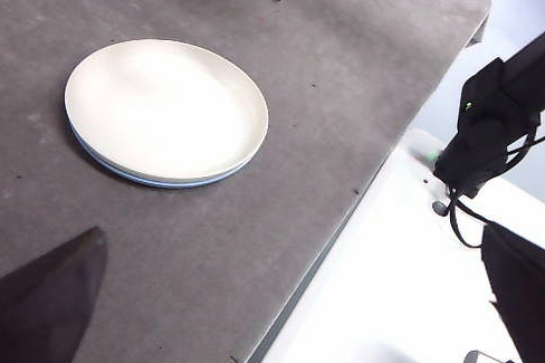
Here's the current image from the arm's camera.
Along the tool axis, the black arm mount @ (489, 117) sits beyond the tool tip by 38.7 centimetres.
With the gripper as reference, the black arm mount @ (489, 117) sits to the right.
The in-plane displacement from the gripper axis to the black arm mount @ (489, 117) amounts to 19.8 centimetres to the right and 11.4 centimetres down.
